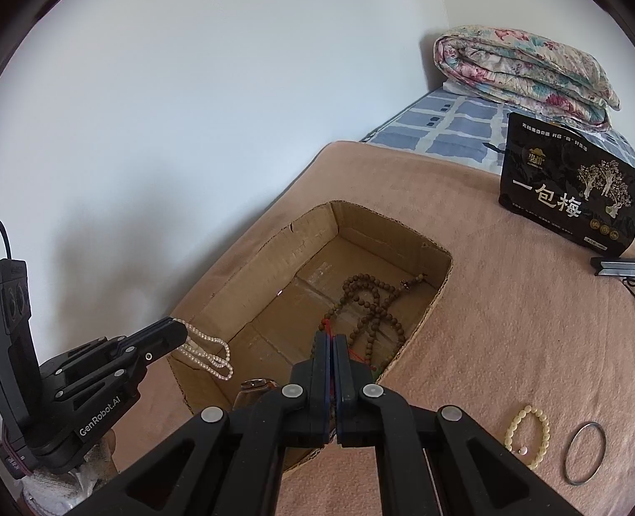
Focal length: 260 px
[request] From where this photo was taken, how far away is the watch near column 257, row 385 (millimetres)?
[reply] 211 mm or so.
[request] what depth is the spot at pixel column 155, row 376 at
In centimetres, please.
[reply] It's about 28 cm away.
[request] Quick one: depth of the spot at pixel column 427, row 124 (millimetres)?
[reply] Estimated at 573 mm.
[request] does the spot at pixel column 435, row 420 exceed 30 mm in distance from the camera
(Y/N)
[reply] Y
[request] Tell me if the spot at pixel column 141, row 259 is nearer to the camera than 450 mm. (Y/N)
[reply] Y
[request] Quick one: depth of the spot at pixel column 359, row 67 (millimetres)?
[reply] The camera is 488 mm from the spot at pixel column 359, row 67.
